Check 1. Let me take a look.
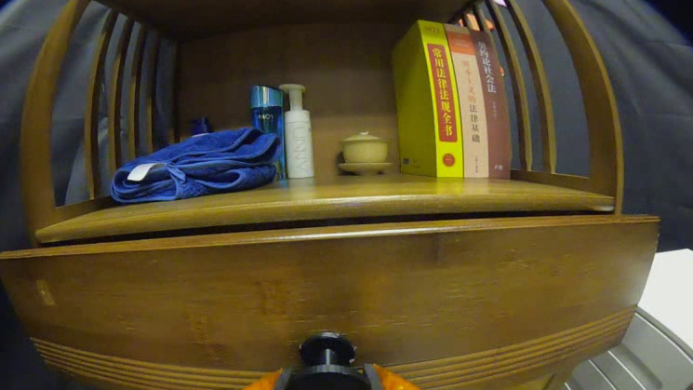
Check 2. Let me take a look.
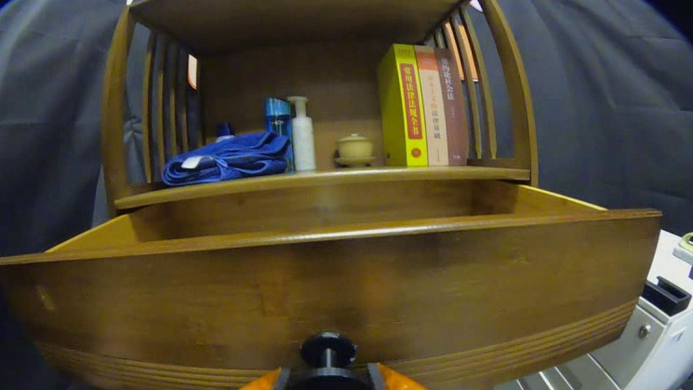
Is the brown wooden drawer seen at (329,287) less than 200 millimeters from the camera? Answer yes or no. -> Yes
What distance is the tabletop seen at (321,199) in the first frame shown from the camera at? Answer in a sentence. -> It's 177 millimeters away.
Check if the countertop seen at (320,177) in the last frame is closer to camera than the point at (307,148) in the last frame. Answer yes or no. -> Yes
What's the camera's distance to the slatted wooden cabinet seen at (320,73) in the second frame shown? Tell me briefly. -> Roughly 655 millimeters from the viewpoint.
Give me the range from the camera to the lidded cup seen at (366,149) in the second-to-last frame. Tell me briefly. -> About 450 millimeters from the camera.
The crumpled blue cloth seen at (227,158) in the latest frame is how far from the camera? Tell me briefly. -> 400 millimeters.
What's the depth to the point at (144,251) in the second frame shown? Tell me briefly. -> 121 millimeters from the camera.
